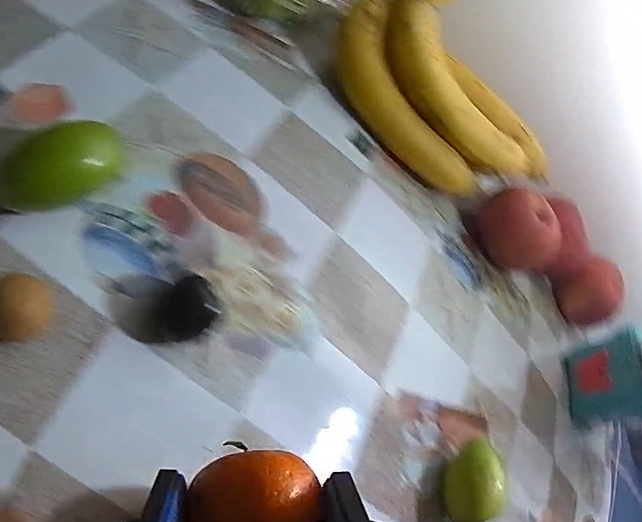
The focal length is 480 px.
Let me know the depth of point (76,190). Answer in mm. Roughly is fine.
173 millimetres.

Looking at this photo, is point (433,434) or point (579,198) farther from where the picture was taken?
Point (579,198).

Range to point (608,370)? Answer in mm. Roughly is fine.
387 millimetres.

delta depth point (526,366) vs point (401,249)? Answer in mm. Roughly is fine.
53 millimetres.

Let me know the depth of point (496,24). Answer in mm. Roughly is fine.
399 millimetres.

